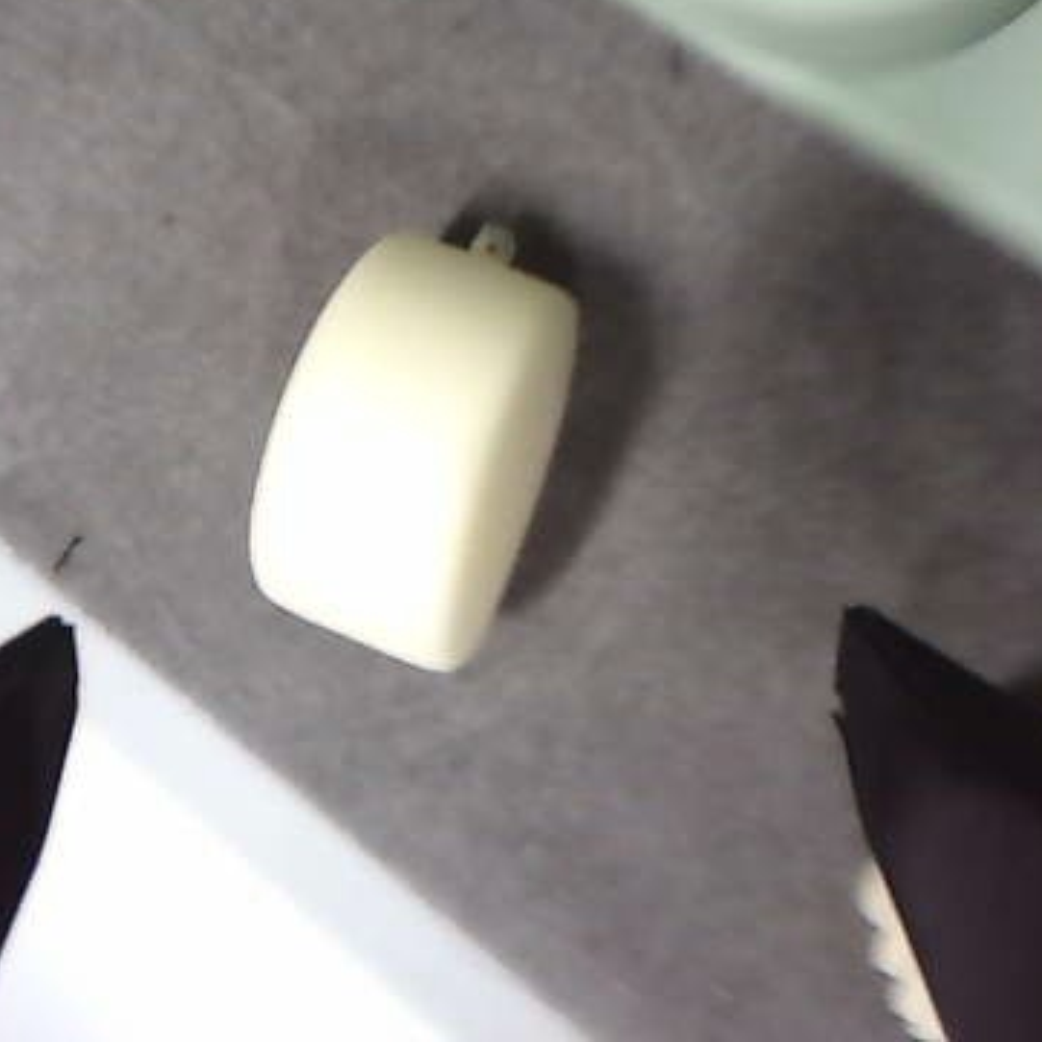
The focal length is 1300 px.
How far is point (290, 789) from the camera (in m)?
0.235
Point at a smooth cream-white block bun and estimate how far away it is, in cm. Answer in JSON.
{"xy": [411, 445], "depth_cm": 18.1}
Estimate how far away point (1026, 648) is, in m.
0.194
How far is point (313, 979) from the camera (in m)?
0.236
